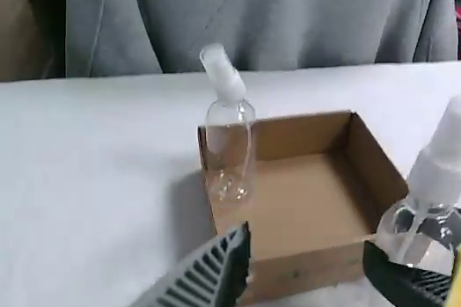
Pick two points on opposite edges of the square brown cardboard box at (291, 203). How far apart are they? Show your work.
Physical size ≈ 16.8 cm
Edges: (214, 222), (401, 177)
Apparent size = √((401 - 214)² + (222 - 177)²) = 192 px
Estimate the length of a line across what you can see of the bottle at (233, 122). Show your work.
Physical size ≈ 4.0 cm
Edges: (205, 124), (254, 121)
Apparent size = √((254 - 205)² + (124 - 121)²) = 49 px
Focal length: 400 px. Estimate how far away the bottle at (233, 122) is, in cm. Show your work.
Depth = focal length · physical size / apparent size = 400 · 4.0 / 49 = 32.7 cm
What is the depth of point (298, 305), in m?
0.301
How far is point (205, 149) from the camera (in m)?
0.366
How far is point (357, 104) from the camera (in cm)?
53.5
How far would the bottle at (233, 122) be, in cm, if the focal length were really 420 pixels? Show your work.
Depth = focal length · physical size / apparent size = 420 · 4.0 / 49 = 34.3 cm
